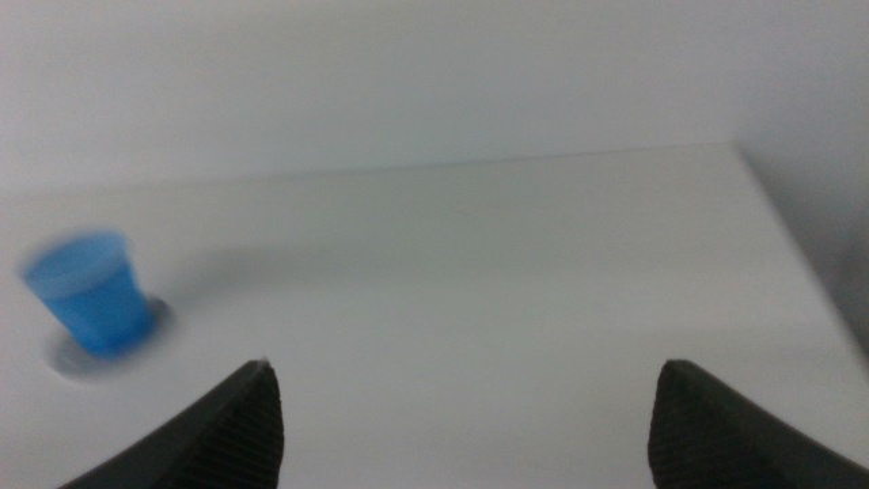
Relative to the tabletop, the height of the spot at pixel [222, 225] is 0 millimeters.
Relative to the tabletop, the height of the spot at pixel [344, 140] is 39 millimeters.
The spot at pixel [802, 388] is 0 millimeters above the tabletop.
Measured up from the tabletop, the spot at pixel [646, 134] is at 20 millimeters.
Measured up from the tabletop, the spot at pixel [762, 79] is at 66 millimeters.
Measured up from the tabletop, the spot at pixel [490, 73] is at 96 millimeters.
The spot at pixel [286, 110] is 77 millimeters above the tabletop.
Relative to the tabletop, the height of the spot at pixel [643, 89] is 66 millimeters.
